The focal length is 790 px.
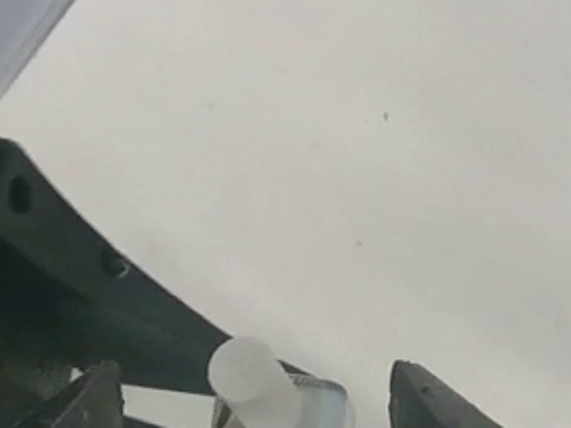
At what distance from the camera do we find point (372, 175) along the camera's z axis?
521mm

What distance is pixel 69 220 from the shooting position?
0.178m

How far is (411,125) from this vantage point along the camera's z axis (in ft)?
1.723

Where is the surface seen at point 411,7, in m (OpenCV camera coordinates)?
(0.086, -0.141, 0.558)

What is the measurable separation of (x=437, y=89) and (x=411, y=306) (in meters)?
0.148

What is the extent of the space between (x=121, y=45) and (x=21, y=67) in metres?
0.095

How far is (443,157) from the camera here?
510 millimetres

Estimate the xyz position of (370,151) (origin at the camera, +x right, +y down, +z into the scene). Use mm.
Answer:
(56, -40, 528)

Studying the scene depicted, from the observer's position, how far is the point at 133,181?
0.578 metres

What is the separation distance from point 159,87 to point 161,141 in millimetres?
46

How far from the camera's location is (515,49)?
522 mm

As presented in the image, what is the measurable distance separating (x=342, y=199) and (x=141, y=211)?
0.488 ft

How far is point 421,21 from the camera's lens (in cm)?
55.1

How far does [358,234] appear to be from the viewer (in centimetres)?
50.9

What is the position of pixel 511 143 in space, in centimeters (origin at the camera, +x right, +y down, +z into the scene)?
(14.1, -4.3, 50.0)

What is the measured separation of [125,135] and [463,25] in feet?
0.834

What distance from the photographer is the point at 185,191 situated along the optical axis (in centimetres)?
56.1

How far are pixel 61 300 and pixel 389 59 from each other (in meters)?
0.407
